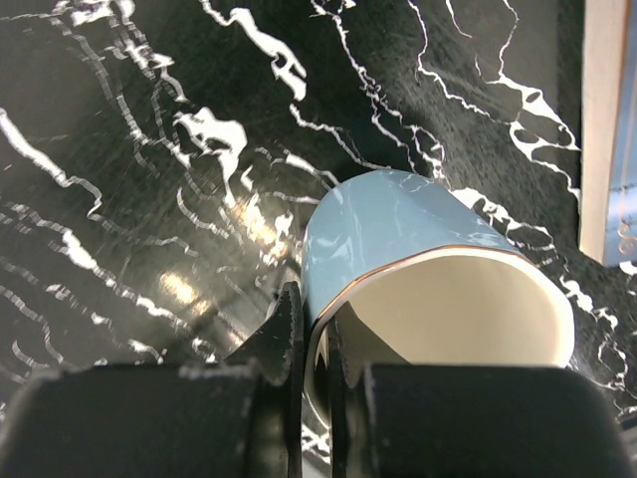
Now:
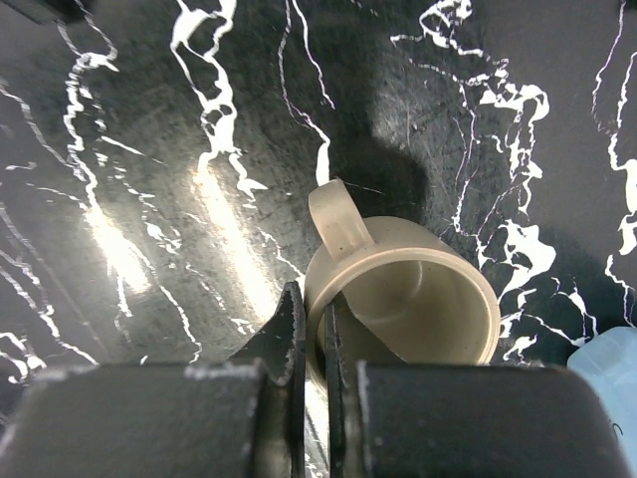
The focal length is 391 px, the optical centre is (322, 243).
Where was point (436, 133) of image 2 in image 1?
[67, 68]
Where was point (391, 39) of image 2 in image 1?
out of view
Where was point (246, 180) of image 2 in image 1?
out of view
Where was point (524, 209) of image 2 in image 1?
[181, 98]
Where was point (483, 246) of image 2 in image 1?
[175, 146]
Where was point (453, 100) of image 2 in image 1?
[57, 34]
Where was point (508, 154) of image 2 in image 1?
[132, 57]
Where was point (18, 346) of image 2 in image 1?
out of view
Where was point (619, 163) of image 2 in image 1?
[226, 17]
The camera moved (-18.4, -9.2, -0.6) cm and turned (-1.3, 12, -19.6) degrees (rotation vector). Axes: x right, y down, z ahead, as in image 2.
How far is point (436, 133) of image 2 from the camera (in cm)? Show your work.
Match in image 1: (67, 68)
Lens distortion: small
Without the rotation = (67, 68) rotated by (1.3, -12, 19.6) degrees = (22, -77)
Disparity in x = 22 - 436 = -414 px
Pixels from centre = 22 - 322 = -300 px
Depth = (focal length * move right - pixels from centre * move ahead) / disparity = (391 * (-18.4) - (-300) * (-0.6)) / (-414) = (-7194.4 - 180) / (-414) = -7374.4 / (-414) = 17.8 cm
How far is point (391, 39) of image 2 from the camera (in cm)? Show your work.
Match in image 1: out of view, so can't triangulate
Estimated depth ≈ 16.0 cm
